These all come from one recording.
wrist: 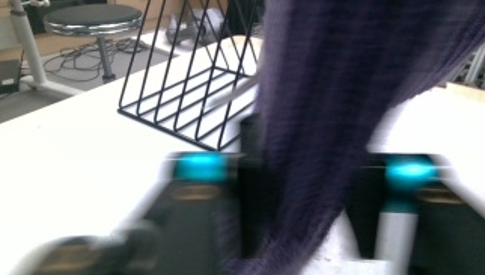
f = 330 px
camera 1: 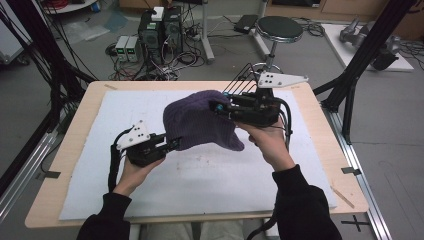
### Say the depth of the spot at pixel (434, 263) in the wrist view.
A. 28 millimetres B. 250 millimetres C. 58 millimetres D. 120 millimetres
C

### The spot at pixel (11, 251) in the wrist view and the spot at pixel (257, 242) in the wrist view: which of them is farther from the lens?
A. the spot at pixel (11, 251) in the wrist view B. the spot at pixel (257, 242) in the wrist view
A

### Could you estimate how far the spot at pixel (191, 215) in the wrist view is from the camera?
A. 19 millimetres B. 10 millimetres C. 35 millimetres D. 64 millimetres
D

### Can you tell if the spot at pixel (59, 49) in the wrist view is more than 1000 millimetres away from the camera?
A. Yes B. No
A

